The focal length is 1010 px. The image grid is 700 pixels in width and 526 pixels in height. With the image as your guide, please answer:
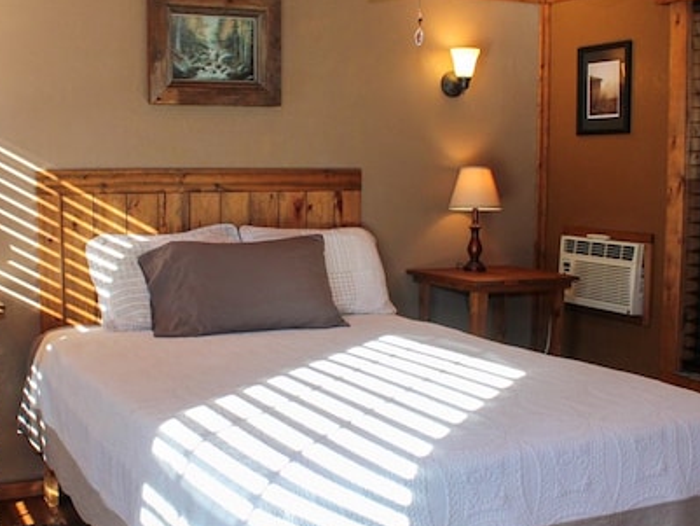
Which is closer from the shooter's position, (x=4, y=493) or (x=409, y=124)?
(x=4, y=493)

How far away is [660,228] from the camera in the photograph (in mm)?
4516

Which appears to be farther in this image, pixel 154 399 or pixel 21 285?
pixel 21 285

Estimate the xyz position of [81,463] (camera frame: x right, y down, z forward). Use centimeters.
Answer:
(-80, 60, 297)

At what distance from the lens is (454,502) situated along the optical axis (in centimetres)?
224

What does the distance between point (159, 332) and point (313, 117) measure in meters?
1.37

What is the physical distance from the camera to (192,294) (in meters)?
3.68

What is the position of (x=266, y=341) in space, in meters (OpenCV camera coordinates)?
(-0.30, 0.28, 3.56)

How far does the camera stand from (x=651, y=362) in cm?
462

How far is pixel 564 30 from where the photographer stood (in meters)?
5.01

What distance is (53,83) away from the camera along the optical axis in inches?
157

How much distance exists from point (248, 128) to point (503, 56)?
1.42 metres

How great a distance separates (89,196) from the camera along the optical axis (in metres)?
4.06

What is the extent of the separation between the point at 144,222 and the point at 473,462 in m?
2.29

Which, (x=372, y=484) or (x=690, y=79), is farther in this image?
(x=690, y=79)

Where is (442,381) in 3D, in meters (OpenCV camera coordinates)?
(0.27, 0.35, 2.96)

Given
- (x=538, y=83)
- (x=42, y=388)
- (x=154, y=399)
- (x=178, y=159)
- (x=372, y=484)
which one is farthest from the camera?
(x=538, y=83)

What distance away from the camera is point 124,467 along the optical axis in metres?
2.56

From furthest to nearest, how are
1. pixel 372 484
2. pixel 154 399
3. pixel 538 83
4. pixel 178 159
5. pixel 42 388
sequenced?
pixel 538 83 > pixel 178 159 > pixel 42 388 > pixel 154 399 > pixel 372 484

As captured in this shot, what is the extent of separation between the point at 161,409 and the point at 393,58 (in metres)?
2.55

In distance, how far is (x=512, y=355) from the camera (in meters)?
3.34

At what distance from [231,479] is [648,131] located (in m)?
3.06

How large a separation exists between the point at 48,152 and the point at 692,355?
286 cm
